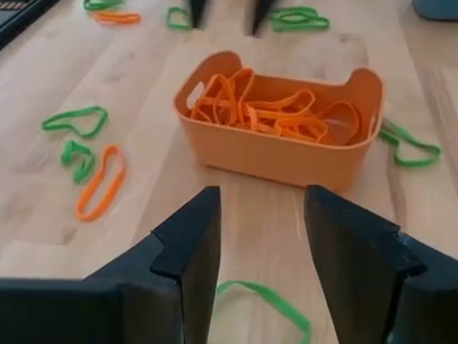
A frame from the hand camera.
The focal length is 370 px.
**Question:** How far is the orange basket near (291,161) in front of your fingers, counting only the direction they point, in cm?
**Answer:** around 14.6 centimeters

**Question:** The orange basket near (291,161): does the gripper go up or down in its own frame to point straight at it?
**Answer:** down

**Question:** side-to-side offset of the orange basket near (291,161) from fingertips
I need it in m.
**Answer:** right 0.034 meters

